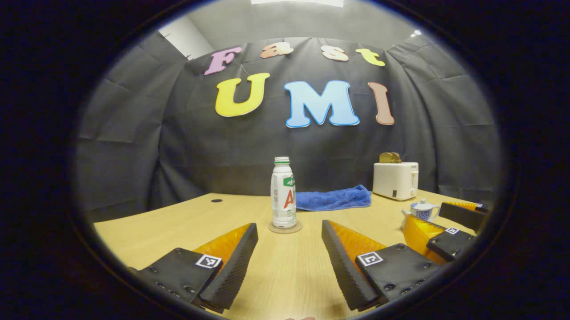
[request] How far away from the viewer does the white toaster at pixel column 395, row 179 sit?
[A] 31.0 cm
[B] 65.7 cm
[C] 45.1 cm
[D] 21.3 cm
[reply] [C] 45.1 cm
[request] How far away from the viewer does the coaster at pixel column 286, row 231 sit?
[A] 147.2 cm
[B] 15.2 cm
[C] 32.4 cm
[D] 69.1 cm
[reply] [C] 32.4 cm
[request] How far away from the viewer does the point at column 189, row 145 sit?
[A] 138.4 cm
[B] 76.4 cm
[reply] [B] 76.4 cm
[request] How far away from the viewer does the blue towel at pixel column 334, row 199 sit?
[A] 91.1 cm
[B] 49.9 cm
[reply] [B] 49.9 cm
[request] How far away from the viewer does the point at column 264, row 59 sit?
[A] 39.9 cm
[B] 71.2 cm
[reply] [B] 71.2 cm
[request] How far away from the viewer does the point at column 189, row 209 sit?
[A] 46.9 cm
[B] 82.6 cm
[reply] [A] 46.9 cm
